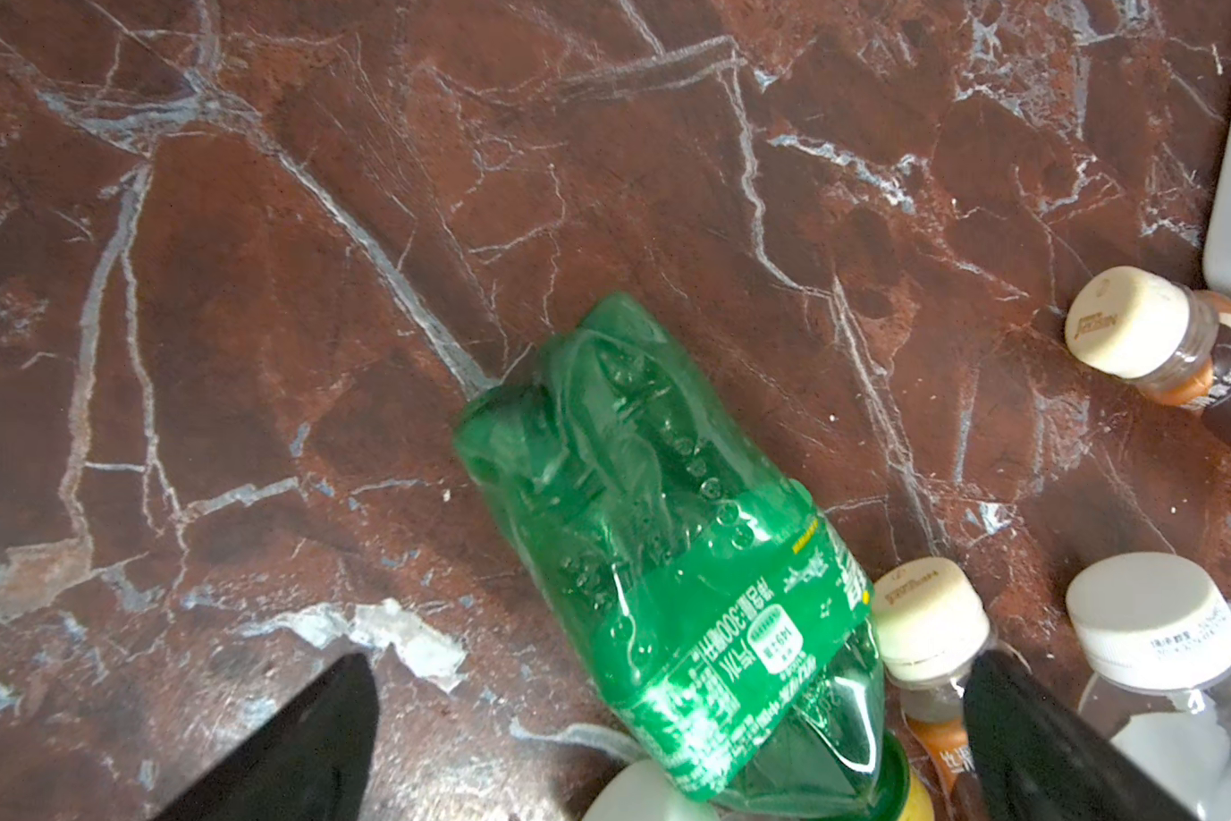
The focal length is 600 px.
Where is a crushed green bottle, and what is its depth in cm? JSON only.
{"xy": [653, 519], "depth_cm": 13.4}
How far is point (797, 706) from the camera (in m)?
0.153
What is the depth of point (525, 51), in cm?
18.0
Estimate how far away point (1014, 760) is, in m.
0.082
